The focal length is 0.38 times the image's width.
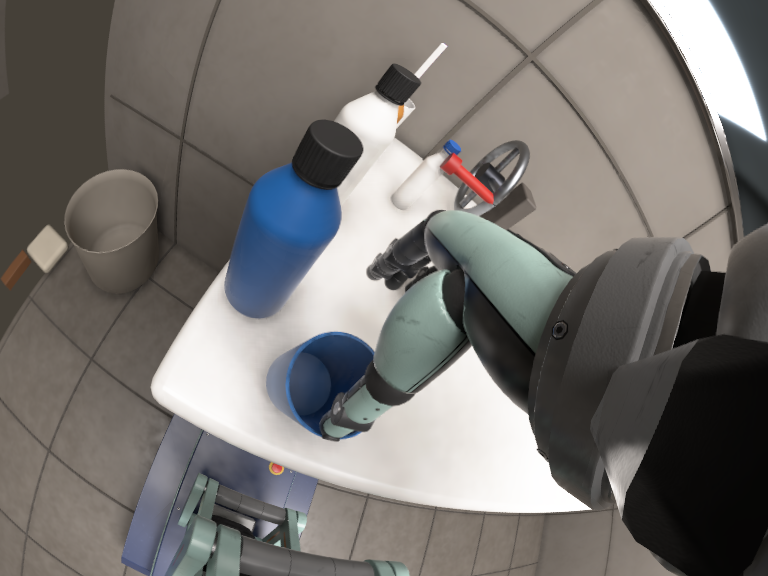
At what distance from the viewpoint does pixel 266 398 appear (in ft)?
0.692

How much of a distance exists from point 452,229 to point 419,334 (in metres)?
0.042

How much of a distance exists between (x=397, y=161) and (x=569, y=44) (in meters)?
0.402

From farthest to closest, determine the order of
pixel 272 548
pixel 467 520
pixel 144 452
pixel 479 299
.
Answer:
1. pixel 467 520
2. pixel 144 452
3. pixel 272 548
4. pixel 479 299

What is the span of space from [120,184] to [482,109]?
46.49 inches

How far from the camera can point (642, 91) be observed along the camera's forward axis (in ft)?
0.997

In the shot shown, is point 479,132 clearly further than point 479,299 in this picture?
Yes

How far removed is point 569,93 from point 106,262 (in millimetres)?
1255

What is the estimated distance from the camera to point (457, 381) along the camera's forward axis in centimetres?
33.9

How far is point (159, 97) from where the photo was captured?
0.525 meters

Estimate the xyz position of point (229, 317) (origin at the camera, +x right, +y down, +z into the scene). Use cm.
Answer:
(-13.0, 2.5, 22.2)

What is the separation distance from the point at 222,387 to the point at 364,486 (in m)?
0.150

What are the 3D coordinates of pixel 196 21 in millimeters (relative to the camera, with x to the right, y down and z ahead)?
(-428, -608, 366)

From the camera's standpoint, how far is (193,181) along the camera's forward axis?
745mm

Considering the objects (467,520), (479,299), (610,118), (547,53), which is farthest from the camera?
(467,520)

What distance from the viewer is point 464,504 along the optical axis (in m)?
0.263

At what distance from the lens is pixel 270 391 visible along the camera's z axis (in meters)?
0.193

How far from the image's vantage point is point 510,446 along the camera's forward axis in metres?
0.341

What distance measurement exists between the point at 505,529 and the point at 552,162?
76.92 inches

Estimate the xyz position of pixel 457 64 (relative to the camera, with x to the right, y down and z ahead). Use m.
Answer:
(0.131, -0.398, 0.403)

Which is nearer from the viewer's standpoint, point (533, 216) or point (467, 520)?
point (533, 216)

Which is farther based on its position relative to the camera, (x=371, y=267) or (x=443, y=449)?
(x=443, y=449)

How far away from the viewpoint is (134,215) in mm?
870
